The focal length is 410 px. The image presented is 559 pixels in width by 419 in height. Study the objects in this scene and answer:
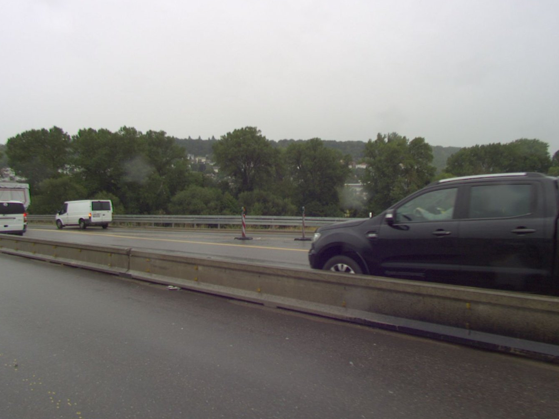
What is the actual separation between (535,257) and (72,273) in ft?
31.4

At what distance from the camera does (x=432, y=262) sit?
5319 millimetres

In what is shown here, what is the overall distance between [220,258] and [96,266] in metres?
3.71

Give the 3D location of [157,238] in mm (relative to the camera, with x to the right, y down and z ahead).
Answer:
(-6576, 1495, 22283)

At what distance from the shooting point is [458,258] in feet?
16.5

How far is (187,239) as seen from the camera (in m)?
21.4

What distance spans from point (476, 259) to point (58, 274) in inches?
398

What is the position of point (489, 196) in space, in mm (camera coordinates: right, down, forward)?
(2468, -148, 4915)

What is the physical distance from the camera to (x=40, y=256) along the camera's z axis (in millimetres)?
11660

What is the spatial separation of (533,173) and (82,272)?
9.40 m

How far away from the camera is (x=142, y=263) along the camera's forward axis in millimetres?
8283

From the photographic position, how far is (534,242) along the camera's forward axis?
15.2 ft

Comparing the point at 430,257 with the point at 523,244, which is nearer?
the point at 523,244

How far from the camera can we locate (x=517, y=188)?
4.89 meters

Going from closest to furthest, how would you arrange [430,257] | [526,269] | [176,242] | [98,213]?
[526,269]
[430,257]
[176,242]
[98,213]

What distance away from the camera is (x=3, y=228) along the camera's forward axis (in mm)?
18182

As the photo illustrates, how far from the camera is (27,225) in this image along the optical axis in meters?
19.0

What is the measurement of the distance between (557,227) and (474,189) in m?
0.93

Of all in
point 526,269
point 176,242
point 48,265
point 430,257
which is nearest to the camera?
point 526,269

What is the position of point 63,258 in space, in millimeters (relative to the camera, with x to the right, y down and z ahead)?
(-5580, 1219, 10630)

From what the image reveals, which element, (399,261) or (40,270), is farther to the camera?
(40,270)

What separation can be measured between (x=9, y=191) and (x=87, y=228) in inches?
225

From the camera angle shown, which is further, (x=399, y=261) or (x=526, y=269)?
(x=399, y=261)
